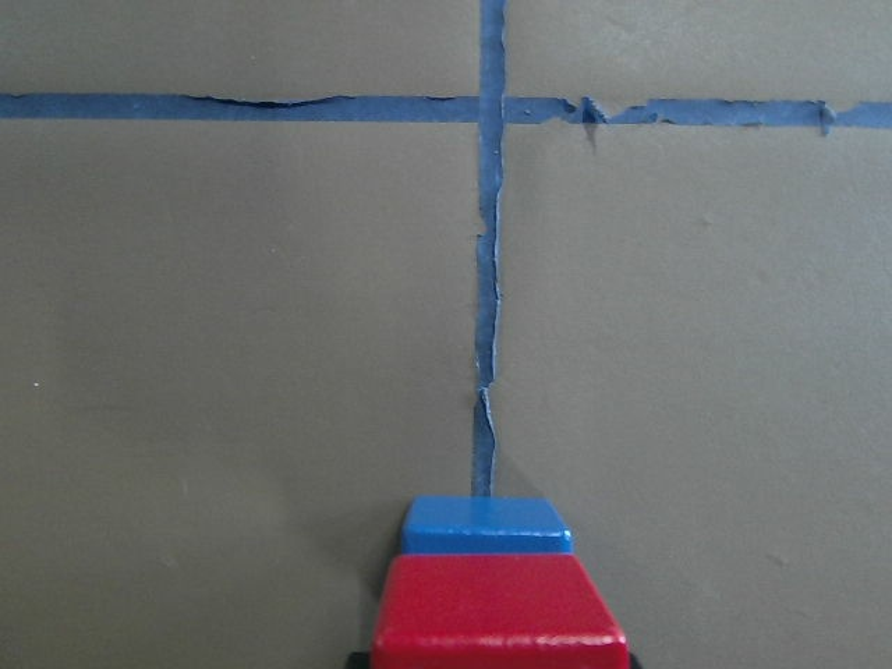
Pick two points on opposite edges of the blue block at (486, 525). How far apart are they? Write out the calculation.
Real size: about 4.9 cm
Opposite edges: (403, 525), (565, 525)
Size in the image = 565 - 403 = 162 px
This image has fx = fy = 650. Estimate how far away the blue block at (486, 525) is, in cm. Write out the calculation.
Depth = focal length * real size / size in the image = 650 * 4.9 / 162 = 19.7 cm
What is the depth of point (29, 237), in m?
0.243
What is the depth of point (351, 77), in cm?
24.5
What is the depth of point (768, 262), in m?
0.240
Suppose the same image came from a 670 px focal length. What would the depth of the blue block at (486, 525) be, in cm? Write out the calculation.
Depth = focal length * real size / size in the image = 670 * 4.9 / 162 = 20.3 cm
